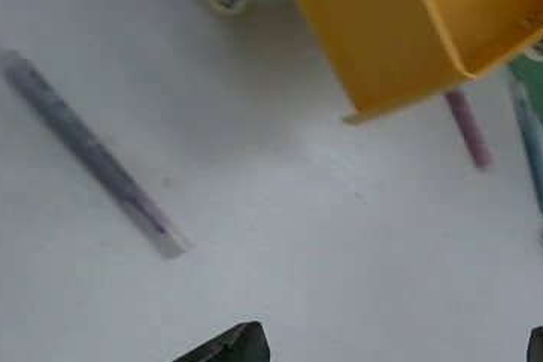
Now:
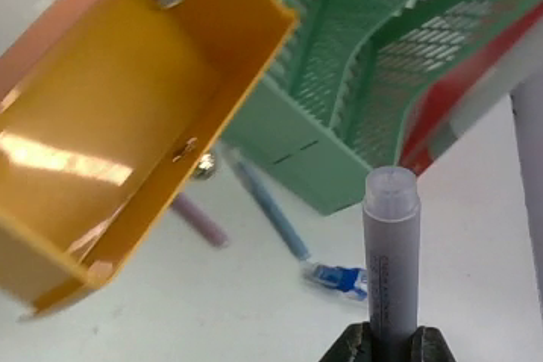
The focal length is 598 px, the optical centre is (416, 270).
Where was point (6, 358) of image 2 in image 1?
[283, 183]
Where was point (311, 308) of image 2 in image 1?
[538, 269]
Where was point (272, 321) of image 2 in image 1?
[501, 263]
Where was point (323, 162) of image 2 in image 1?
out of view
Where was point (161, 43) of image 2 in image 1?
out of view
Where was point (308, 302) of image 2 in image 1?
[537, 261]
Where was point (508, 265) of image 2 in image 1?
out of view
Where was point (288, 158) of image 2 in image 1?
out of view
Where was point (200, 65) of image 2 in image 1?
out of view
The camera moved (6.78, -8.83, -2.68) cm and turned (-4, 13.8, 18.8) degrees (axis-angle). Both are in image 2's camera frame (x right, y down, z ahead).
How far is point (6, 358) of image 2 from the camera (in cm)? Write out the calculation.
Match in image 1: (283, 183)
Lens distortion: too large to triangulate
Depth ≈ 35.9 cm
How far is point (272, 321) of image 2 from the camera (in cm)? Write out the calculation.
Match in image 1: (501, 263)
Lens distortion: small
With the camera's turn undone = (501, 263) rotated by (4, -13.8, -18.8) degrees = (345, 218)
Disparity in y = 218 − 321 = -103 px
Pixels from centre = 218 − 270 = -52 px
Depth = (focal length × move down − pixels from centre × move ahead) / disparity = (598 × (-8.83) − (-52) × (-2.68)) / (-103) = (-5280.34 − 139.36) / (-103) = -5419.7 / (-103) = 52.6 cm
